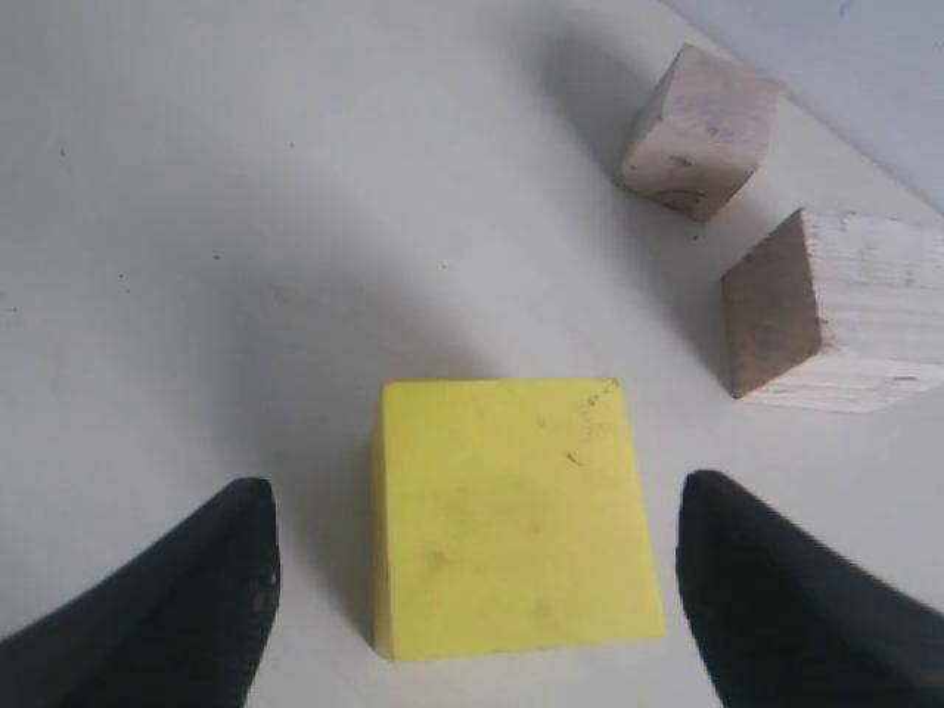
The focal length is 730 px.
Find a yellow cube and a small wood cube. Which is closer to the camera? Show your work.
Yellow cube: at (512, 546), depth: about 15.9 cm
Small wood cube: at (699, 139), depth: about 24.7 cm
Compare the depths: 15.9 < 24.7
Closer: yellow cube
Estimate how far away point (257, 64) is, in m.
0.271
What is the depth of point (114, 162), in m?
0.243
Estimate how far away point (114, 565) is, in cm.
19.6
